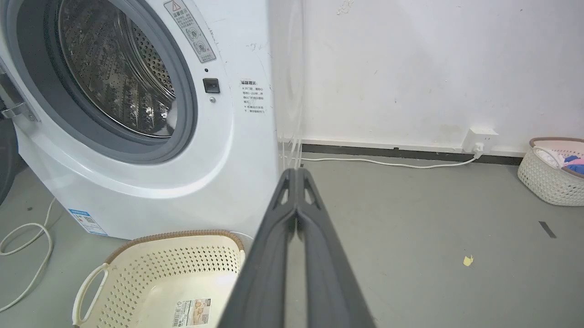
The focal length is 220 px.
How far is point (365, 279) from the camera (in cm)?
56.3
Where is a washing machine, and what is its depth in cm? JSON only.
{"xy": [144, 92], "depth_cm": 63.1}
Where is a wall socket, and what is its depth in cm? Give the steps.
Pixel: (485, 135)
Edge pixels: (464, 139), (497, 141)
Span in the image = √((497 - 464)² + (141 - 139)²) = 33 px
Real span ≈ 11.9 cm
Depth = focal length × real span / span in the image = 220 × 11.9 / 33 = 79.3 cm
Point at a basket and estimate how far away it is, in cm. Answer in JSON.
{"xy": [540, 173], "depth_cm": 73.8}
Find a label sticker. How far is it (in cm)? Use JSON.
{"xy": [177, 14], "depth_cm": 28.1}
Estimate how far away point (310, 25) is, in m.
0.715
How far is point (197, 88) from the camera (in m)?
0.339
